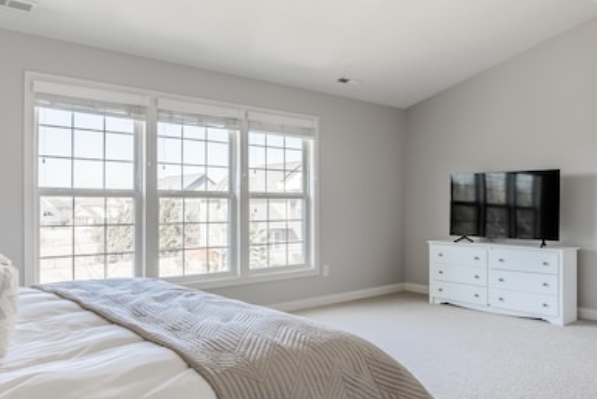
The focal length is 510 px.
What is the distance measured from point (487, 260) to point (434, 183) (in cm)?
131

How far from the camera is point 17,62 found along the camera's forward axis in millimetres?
3697

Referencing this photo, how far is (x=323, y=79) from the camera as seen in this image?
526cm

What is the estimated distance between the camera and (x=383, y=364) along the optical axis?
168 centimetres

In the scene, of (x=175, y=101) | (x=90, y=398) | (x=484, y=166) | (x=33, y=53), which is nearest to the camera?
(x=90, y=398)

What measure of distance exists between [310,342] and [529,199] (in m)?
4.04

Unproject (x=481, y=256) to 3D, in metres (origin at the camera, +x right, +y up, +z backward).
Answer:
(1.86, -0.58, -5.20)

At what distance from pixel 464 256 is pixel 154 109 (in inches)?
135

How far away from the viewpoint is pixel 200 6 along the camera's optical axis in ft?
12.2

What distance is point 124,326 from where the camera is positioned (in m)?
1.76

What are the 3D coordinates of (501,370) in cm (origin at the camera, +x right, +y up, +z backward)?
(132, -111, -333)

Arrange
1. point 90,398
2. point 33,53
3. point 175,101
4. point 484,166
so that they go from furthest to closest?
1. point 484,166
2. point 175,101
3. point 33,53
4. point 90,398

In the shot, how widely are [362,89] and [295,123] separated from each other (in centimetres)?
90

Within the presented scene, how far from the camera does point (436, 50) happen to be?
16.4ft

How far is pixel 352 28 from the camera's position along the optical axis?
172 inches

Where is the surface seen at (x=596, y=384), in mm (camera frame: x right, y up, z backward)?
(1786, -1108, -3066)

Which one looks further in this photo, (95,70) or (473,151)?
(473,151)

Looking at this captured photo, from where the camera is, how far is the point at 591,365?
11.2 feet

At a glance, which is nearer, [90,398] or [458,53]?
[90,398]

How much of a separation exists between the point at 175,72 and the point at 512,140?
139 inches

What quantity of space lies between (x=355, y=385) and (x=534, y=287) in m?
3.81

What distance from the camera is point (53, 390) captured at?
1.17 meters

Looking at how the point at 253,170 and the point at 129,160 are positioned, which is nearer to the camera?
the point at 129,160
